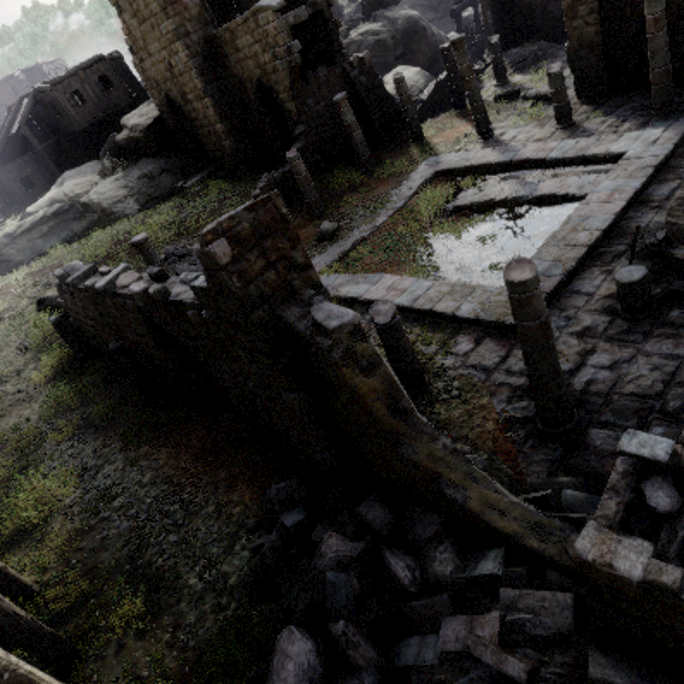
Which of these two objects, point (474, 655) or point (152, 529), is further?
point (152, 529)

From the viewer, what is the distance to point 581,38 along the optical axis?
2156 cm

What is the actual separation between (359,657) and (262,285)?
5149mm

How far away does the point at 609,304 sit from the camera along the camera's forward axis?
12163 millimetres

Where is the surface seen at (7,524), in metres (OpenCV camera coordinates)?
(-8.05, 4.43, 12.95)

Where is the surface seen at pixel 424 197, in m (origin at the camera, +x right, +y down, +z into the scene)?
(3.05, -5.26, 20.87)

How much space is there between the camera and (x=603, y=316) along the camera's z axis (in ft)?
39.1

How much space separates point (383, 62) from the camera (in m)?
37.5

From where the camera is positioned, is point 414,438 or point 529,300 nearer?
point 414,438

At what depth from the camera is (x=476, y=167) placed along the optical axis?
21125mm

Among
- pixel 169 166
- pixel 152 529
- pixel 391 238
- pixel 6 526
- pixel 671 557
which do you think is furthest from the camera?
pixel 169 166

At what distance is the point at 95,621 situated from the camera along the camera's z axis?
31.6 ft

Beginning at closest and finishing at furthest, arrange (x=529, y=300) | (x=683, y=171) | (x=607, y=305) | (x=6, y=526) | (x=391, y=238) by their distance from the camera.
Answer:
(x=529, y=300)
(x=607, y=305)
(x=6, y=526)
(x=683, y=171)
(x=391, y=238)

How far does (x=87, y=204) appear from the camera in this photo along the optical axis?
100ft

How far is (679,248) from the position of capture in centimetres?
1202

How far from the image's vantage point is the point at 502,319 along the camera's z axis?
12769 mm

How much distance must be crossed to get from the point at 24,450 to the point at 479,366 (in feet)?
43.7

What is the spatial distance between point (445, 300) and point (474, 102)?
41.1 feet

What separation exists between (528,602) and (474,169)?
17.8m

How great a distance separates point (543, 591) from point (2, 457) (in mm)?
15882

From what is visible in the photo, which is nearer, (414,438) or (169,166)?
(414,438)

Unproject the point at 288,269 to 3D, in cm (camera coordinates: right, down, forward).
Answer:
(-75, -98, 780)

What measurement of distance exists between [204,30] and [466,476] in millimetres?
26103
